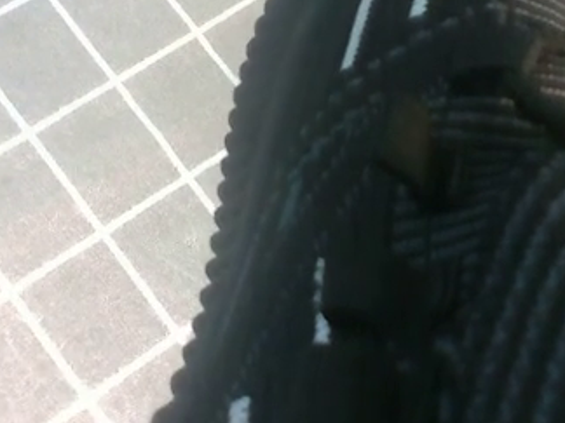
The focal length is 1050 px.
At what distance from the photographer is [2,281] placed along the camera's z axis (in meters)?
0.385

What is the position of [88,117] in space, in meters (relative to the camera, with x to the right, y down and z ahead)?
(-0.075, -0.036, 0.408)

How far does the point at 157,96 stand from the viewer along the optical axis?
0.415 m

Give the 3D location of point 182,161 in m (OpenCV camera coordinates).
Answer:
(-0.039, -0.020, 0.408)

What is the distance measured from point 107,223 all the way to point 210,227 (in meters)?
0.038

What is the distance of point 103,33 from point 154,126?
44 millimetres

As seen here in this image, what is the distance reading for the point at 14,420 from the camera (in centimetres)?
37.1

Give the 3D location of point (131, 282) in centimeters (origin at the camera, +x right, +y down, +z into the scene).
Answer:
(-5.6, 2.6, 39.2)

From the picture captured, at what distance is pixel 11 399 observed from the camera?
0.373 meters

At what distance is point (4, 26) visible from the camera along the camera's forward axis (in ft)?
1.358

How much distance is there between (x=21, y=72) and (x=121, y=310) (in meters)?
0.102

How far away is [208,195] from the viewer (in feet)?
1.331

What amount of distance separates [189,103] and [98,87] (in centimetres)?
3.5

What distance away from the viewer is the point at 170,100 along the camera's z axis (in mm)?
415

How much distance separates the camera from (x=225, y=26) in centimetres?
42.8

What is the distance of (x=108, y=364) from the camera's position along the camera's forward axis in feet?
1.252
